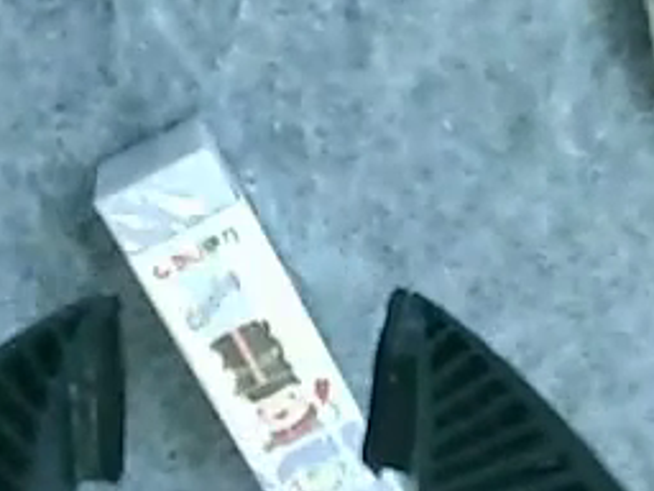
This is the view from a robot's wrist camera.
**What's the depth to point (627, 164)? A rough figure will do. Reply in plain English.**
Looks like 6 inches.

**From where this photo was taken, how far away is the small wrapped eraser located at (254, 377)? A rough figure will do. Reply in plain English.**
About 6 inches from the camera.

**Who's closer to the camera, point (60, 471) or point (517, 239)? Reply in plain English.**
Point (60, 471) is closer to the camera.

**Give the depth of point (60, 418) relative to the camera. A rough figure will do. Reply in plain English.**
About 4 inches from the camera.

